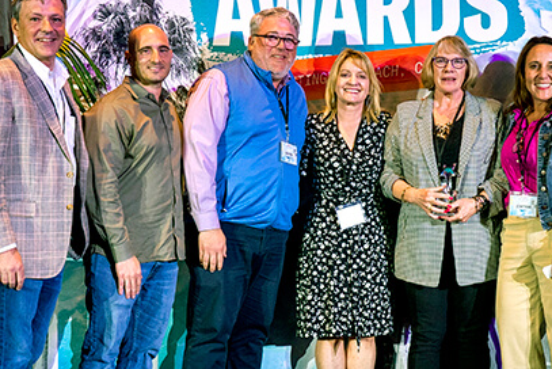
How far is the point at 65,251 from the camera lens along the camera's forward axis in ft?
9.19

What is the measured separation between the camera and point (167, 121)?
124 inches

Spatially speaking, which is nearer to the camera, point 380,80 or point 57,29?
point 57,29

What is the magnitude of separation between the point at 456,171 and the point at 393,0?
111 centimetres

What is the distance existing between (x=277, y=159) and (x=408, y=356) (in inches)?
48.9

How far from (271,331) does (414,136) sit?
1.31 metres

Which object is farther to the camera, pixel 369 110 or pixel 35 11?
pixel 369 110

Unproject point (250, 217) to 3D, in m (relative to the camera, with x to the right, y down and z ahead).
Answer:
(-0.11, 0.15, 3.17)

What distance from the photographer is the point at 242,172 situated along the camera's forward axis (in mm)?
3175

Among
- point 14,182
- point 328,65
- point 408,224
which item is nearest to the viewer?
point 14,182

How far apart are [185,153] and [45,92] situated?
2.04ft

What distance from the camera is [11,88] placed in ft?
8.92

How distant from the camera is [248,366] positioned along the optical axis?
3338mm

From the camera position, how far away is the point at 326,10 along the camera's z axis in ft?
12.5

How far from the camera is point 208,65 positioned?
12.7 ft

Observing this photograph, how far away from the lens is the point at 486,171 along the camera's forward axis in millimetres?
3172

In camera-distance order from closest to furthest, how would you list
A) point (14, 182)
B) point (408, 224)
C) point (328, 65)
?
point (14, 182) → point (408, 224) → point (328, 65)

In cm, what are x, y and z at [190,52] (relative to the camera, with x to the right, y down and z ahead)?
(-45, -71, 387)

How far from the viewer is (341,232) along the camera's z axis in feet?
10.6

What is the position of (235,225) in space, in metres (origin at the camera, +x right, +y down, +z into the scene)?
(-0.18, 0.18, 3.18)

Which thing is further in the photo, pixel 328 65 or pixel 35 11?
pixel 328 65

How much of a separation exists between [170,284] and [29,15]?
122 centimetres

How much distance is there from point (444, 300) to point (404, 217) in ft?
1.35
